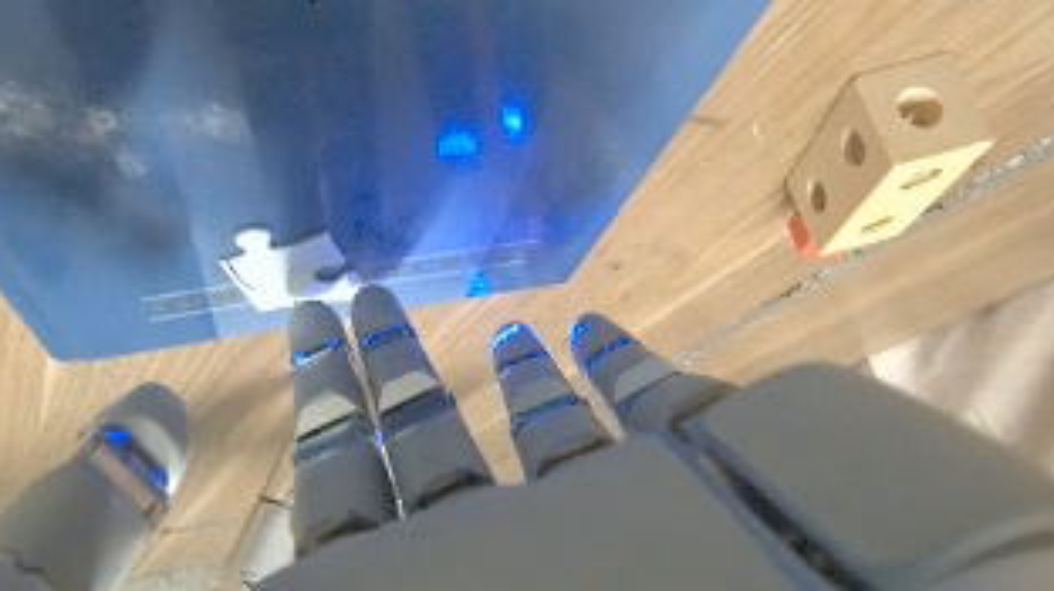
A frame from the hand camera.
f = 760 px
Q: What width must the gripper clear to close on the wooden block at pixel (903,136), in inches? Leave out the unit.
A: 1.6
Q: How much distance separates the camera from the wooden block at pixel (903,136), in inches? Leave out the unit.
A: 8.5
